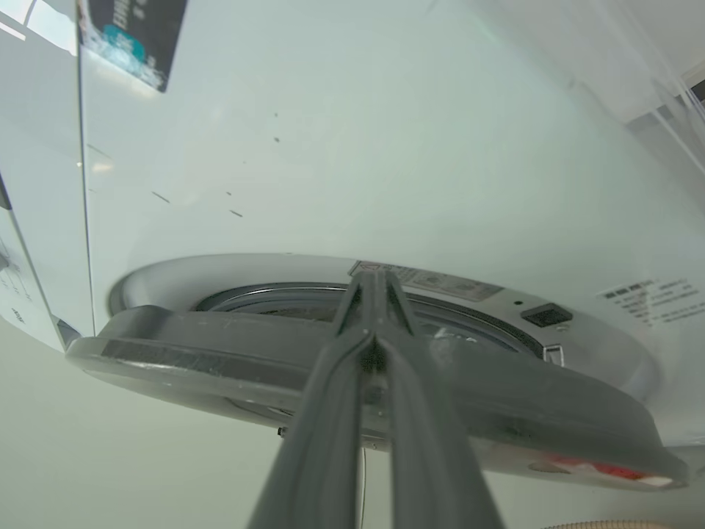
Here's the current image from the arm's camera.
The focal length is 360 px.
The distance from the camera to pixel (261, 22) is 9.1 centimeters.
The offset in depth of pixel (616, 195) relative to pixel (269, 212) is -3.2 centimeters.
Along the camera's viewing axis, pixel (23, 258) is 23.9 centimeters out.
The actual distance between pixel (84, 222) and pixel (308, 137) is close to 14.0 centimeters.
